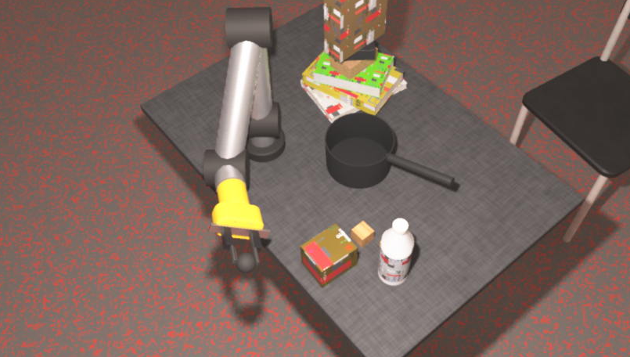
depth of the pot at 366,149
Reply in plain English.
The depth is 5.3 feet.
Identify the one closer to the camera: the point at 355,137 or the bottle at 395,254. Reply in plain English.
That's the bottle at 395,254.
how far is the pot at 366,149 from the cube at 362,234 in real life
Reply in plain English.
Around 0.9 feet, point to point.
What depth would a depth sensor at the camera report for the box at 329,255? Reply in plain English.
About 4.4 feet from the camera.
the depth at the cube at 362,234? Reply in plain English.
About 4.7 feet from the camera.
Q: distance between the bottle at 395,254 and the box at 329,255? Reply in plain English.
It's about 0.5 feet.
For this image, is the camera closer to the point at 385,88 or not, when compared with the point at 201,254?
Yes
